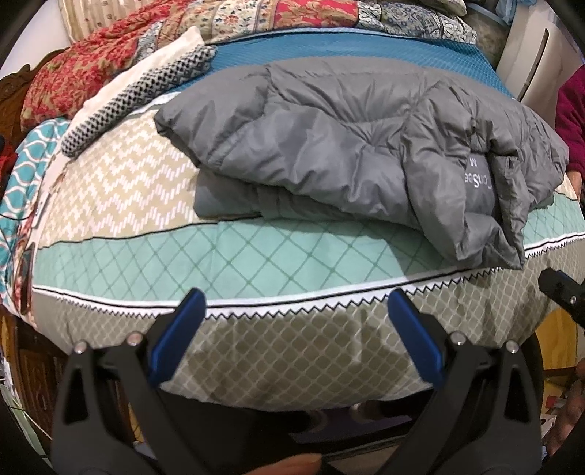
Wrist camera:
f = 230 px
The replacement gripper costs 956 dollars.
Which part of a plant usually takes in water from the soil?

The roots usually take in water from the soil.

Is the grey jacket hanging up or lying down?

The grey jacket is lying down on the bed.

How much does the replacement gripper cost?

The replacement gripper costs 956 dollars.

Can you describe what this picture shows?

A dark grey jacket lies on a bed with a patterned quilted cover, with other colourful fabrics around it and parts of a black gripper in the foreground.

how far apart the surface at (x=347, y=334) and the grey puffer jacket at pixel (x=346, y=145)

~0.140 m

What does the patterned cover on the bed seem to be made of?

It seems to be made of quilted fabric.

